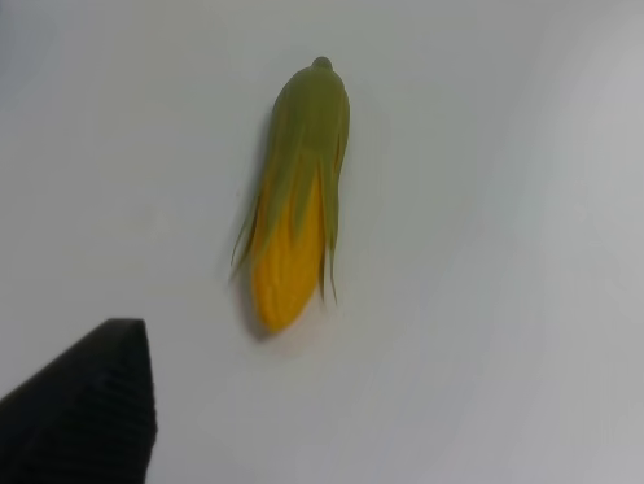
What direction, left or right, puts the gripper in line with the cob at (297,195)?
Looks like left.

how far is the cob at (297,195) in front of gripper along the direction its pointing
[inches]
11.6 in more.

